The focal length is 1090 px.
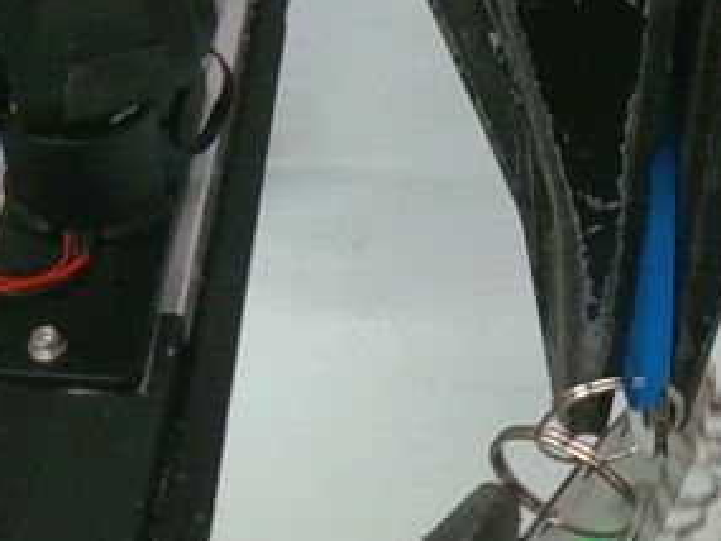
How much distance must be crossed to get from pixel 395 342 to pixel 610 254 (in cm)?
38.2

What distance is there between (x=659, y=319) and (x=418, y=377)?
1.213ft

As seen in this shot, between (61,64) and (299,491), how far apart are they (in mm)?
177

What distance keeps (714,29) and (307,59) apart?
1.755 ft

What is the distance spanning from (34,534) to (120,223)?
141mm

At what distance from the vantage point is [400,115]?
59.5 cm

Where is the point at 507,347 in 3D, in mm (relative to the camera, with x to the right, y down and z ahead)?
(67, 35, 494)

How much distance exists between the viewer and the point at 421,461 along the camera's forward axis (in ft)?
1.486

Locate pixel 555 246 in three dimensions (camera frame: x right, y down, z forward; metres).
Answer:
(0.021, -0.003, 0.120)

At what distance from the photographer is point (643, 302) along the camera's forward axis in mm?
113

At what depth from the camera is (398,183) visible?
0.560 meters

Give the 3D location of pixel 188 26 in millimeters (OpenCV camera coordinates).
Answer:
(-59, -88, 434)

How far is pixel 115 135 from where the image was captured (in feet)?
1.530

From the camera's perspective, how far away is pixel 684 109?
0.331 ft

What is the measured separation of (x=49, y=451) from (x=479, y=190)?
0.776 feet

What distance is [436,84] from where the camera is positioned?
615 millimetres

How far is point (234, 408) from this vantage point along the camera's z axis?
0.468 meters

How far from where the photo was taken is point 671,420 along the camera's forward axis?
120mm
